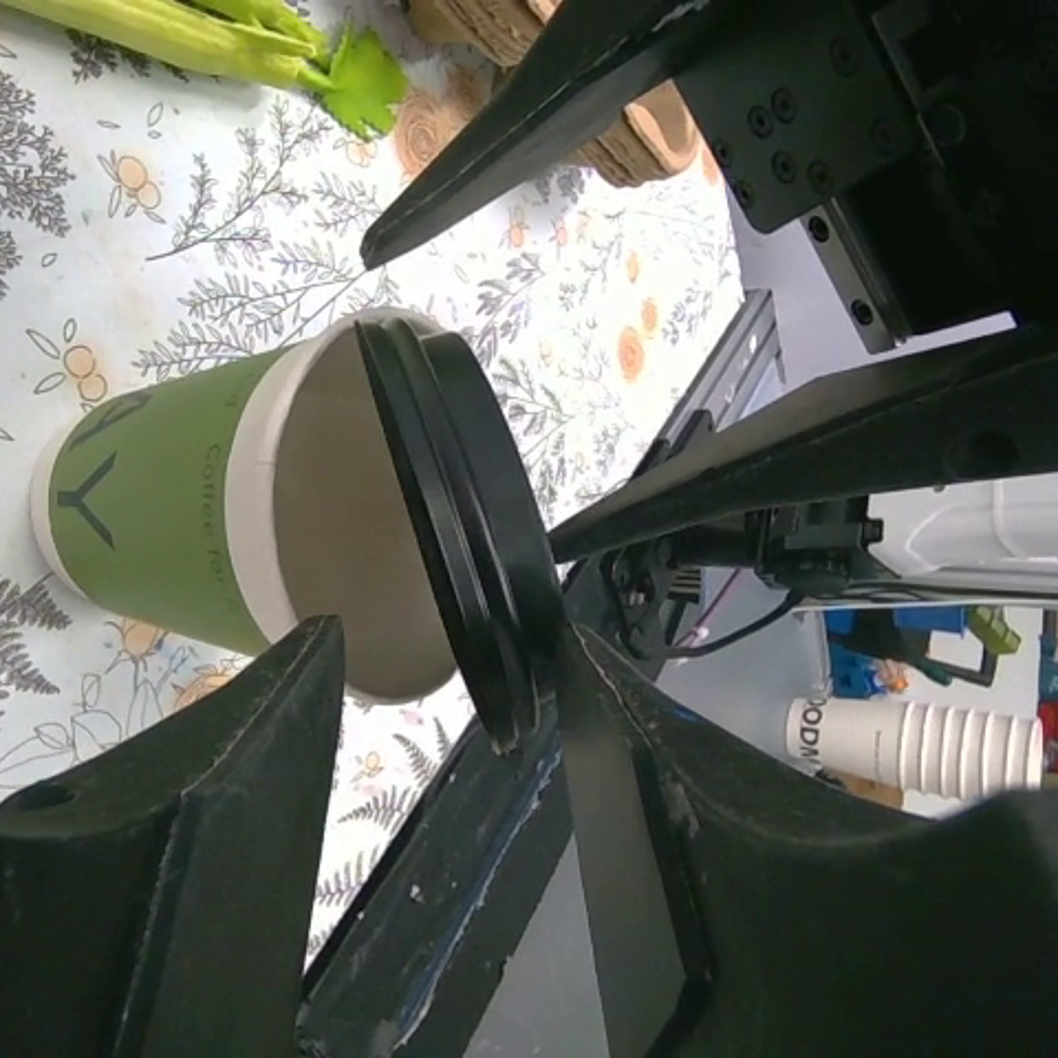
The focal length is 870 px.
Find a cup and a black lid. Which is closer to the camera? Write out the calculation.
Cup: pixel (221, 505), depth: about 16.6 cm
Black lid: pixel (470, 505), depth: about 13.8 cm
Comparison: 13.8 < 16.6
Closer to the camera: black lid
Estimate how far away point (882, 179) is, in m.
0.162
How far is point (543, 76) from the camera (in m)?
0.140
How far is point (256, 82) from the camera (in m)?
0.278
